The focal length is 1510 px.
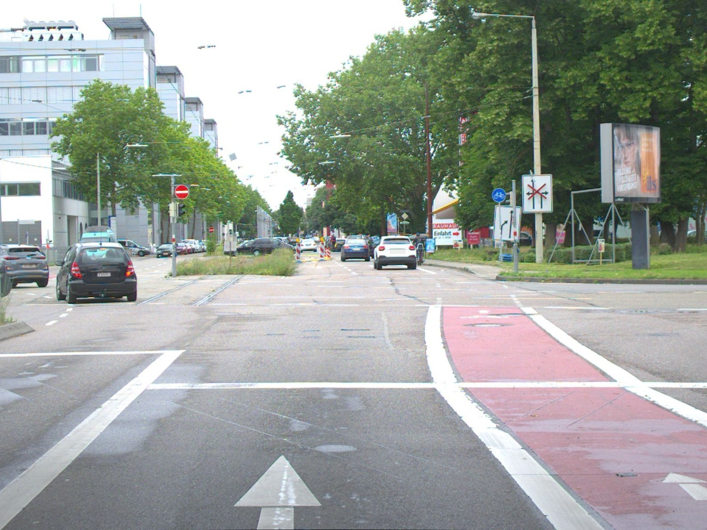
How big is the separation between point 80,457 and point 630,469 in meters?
3.89

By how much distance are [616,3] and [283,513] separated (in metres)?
73.5

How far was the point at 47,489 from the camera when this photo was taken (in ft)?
31.3

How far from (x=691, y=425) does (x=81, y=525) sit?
5.98m

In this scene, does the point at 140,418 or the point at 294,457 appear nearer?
the point at 294,457

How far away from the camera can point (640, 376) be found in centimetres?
1681

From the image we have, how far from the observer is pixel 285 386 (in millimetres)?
15777

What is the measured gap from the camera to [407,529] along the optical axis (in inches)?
325

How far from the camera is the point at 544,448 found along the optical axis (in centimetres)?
1117

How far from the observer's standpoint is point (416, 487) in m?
9.49

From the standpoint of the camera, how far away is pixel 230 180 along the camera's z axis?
64138 millimetres

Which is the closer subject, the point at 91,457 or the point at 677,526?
the point at 677,526

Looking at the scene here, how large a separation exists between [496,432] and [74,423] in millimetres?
3664

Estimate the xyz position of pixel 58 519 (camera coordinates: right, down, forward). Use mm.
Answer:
(-1662, 1426, 8514)

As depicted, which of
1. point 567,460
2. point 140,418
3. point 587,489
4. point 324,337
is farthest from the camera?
point 324,337

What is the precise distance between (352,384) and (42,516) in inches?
295

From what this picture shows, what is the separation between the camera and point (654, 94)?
78.4 meters

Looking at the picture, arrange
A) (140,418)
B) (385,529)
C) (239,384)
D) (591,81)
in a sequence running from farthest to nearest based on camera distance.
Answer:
(591,81) > (239,384) > (140,418) > (385,529)

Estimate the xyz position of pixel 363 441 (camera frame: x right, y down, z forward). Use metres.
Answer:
(0.08, 1.34, 11.58)

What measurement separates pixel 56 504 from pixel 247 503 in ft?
3.67

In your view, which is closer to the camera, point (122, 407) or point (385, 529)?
point (385, 529)

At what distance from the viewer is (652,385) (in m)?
15.8

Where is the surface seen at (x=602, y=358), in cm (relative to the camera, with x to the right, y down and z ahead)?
(311, 117, 1903)
